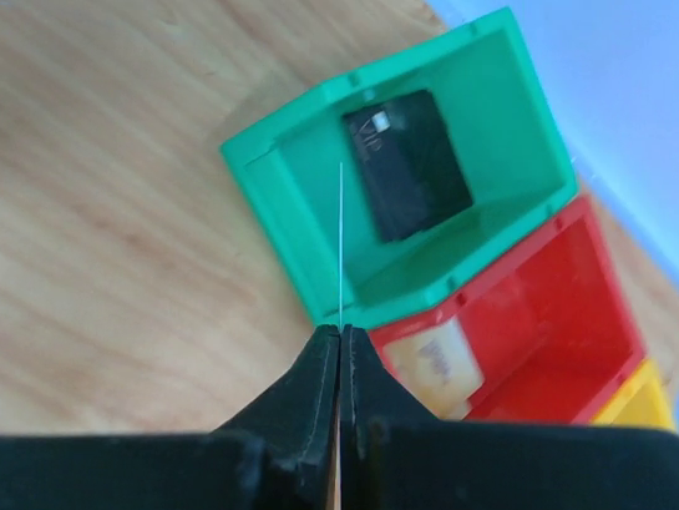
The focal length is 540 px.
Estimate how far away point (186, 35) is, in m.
0.297
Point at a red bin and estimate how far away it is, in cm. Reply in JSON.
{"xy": [562, 318], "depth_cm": 38.4}
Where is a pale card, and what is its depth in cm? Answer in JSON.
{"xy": [441, 358], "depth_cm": 36.1}
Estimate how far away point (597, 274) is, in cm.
34.3
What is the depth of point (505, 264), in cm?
29.4
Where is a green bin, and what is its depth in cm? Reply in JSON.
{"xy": [512, 119], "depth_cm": 33.1}
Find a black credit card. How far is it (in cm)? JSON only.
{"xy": [405, 163], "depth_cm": 35.7}
